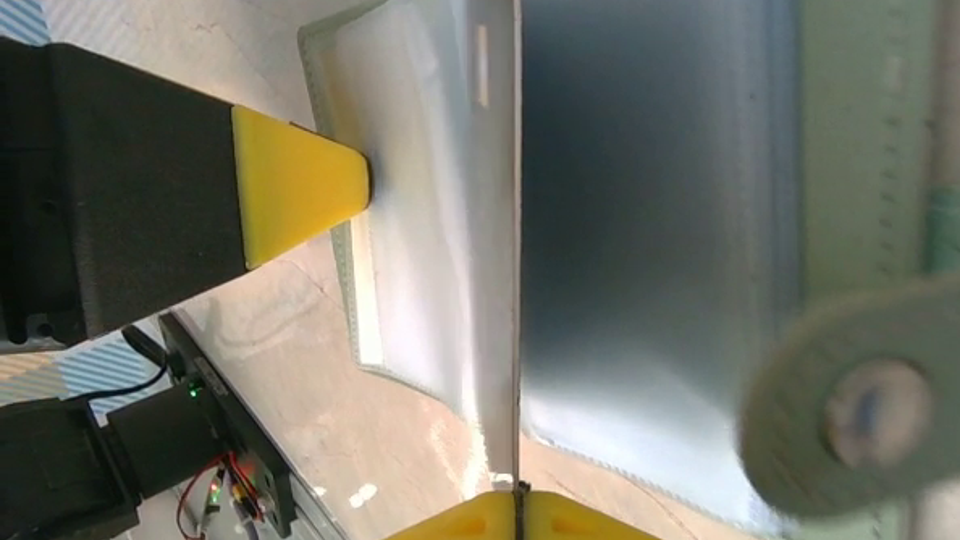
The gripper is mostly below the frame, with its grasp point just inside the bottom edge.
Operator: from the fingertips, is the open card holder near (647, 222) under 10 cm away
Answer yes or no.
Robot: yes
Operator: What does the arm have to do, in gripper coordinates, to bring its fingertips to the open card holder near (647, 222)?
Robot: 2.1 cm to the right, 3.6 cm up and 3.0 cm forward
